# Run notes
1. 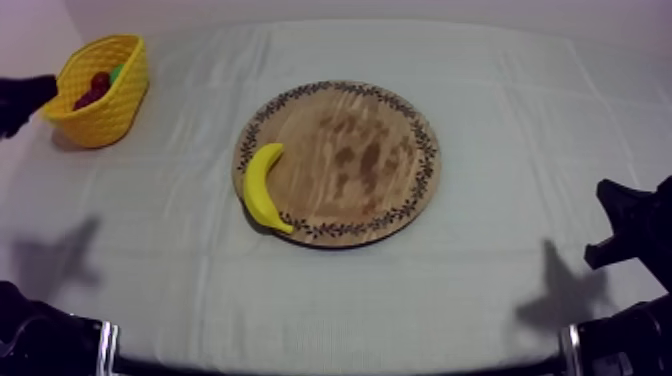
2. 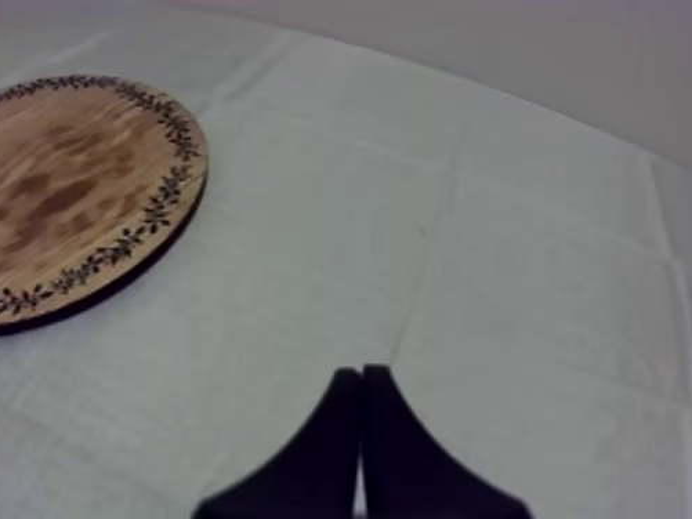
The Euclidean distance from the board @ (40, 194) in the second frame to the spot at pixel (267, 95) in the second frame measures 23.5 centimeters.
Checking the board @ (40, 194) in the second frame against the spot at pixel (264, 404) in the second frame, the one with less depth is the spot at pixel (264, 404) in the second frame.
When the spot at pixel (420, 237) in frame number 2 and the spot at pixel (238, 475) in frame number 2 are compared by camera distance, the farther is the spot at pixel (420, 237) in frame number 2.
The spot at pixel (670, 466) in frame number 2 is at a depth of 28.7 centimeters.
